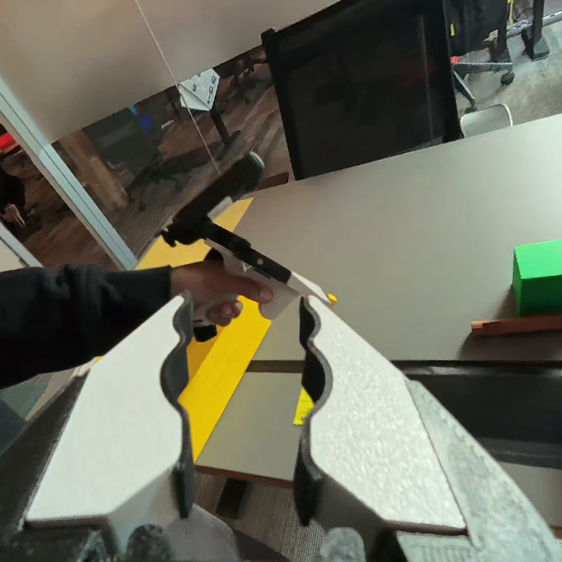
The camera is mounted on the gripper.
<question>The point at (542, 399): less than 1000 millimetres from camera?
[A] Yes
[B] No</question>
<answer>[A] Yes</answer>
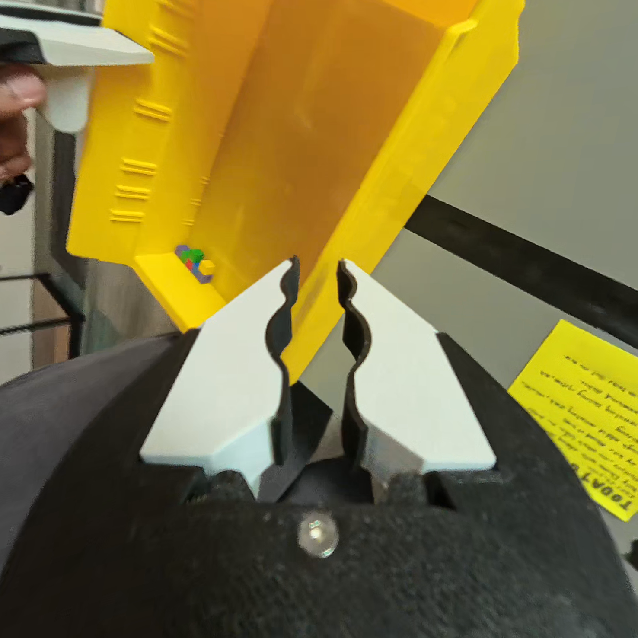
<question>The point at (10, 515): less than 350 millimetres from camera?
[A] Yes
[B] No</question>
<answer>[A] Yes</answer>
